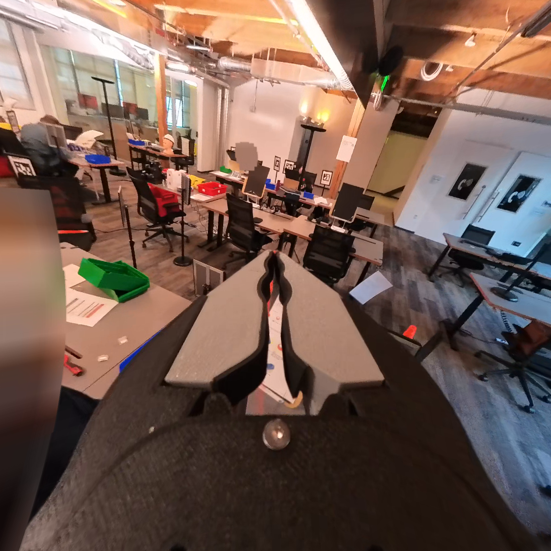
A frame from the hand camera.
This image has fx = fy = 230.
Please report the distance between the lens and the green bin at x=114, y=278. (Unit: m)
1.3 m

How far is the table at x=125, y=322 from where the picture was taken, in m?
1.3 m

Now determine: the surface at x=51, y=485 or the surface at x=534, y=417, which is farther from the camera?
The surface at x=534, y=417

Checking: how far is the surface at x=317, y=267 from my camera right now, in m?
2.9 m

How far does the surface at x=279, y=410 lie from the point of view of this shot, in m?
1.1 m

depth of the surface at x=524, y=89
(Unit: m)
4.3 m

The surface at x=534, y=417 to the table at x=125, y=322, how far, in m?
3.6 m

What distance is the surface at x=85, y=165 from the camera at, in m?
3.8 m

